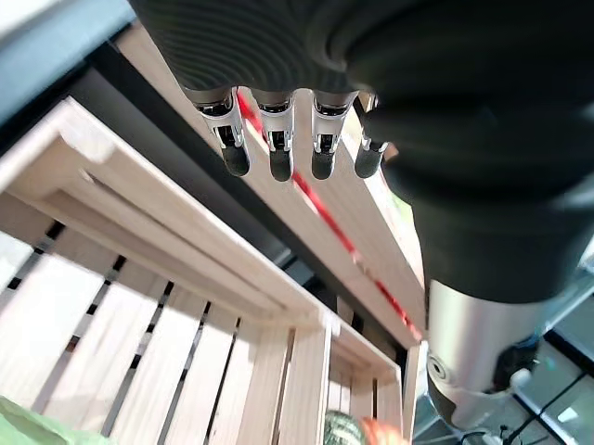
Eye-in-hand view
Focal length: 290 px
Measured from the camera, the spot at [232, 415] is 0.452 m away.
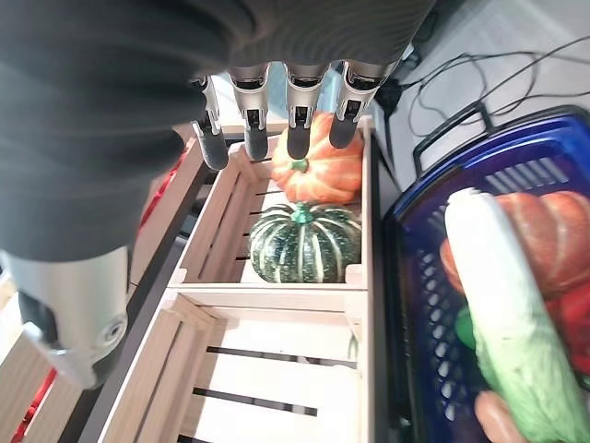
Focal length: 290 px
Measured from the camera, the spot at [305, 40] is 0.069 m away.
